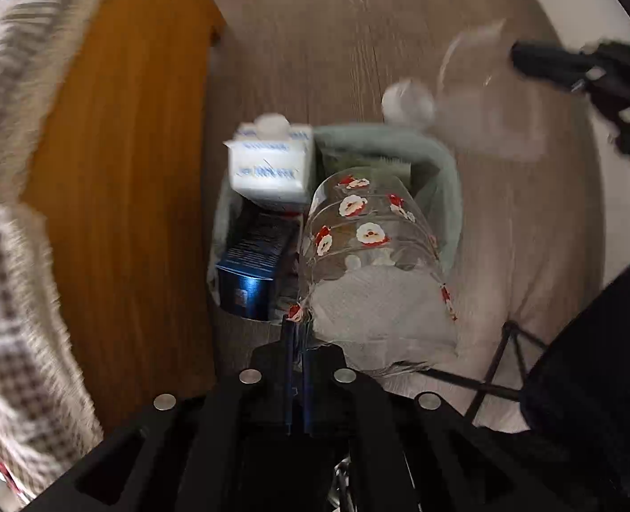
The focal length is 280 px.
Please estimate how far the point at (213, 263) lies from the point at (457, 71). Report lengths in cm.
Answer: 60.4 cm.
what depth is the point at (167, 166) at
Report lengths in cm.
Answer: 31.7 cm.
What's the camera's distance to the point at (274, 104), in cm?
Answer: 46.7 cm.
If you stretched a string from the point at (274, 104) straight to the point at (483, 74), how long would it be, in cm?
Answer: 47.6 cm.
